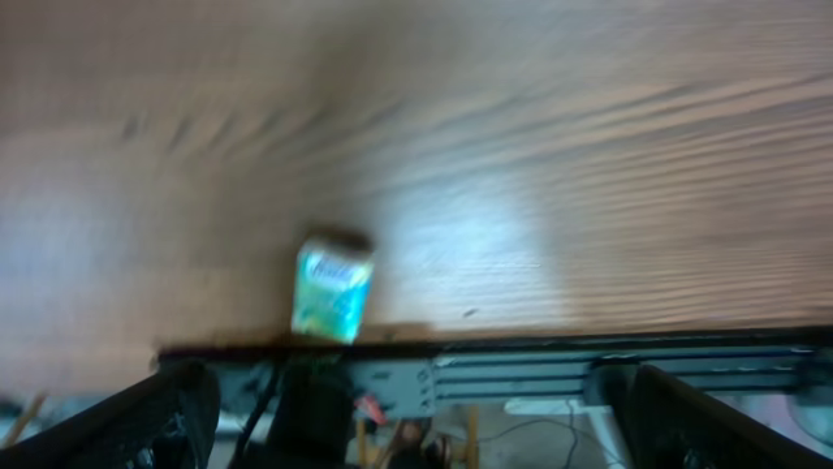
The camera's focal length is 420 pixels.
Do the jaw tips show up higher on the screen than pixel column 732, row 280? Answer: no
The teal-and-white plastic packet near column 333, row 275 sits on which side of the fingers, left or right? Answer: left
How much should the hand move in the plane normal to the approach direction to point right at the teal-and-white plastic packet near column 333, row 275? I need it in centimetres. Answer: left: 6.0 cm, down: 8.7 cm
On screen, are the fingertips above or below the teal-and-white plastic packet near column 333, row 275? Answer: below
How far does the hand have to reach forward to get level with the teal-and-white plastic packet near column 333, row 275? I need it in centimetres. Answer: 18.9 cm
